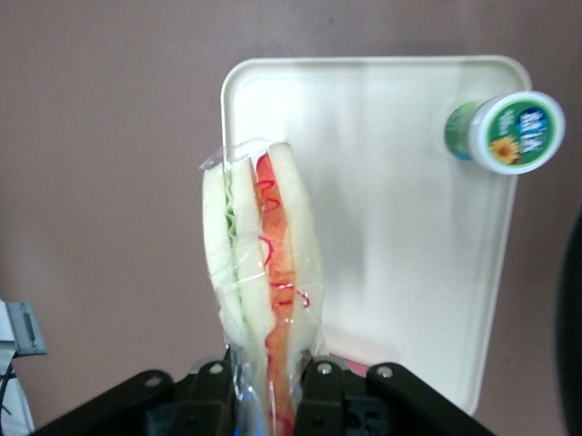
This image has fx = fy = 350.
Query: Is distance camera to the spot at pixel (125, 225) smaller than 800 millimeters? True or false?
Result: True.
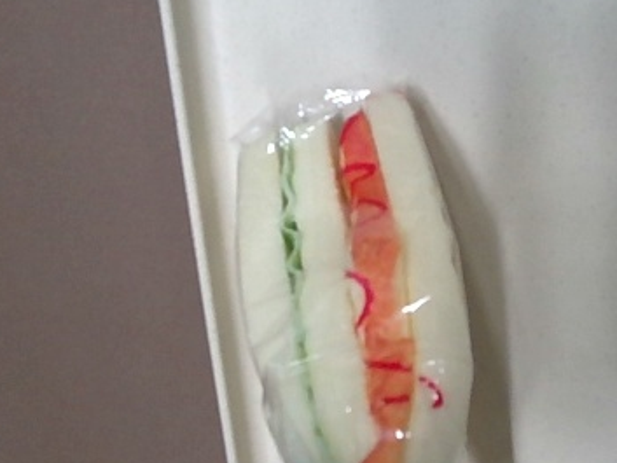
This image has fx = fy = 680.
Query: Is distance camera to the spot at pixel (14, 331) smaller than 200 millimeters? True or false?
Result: False.
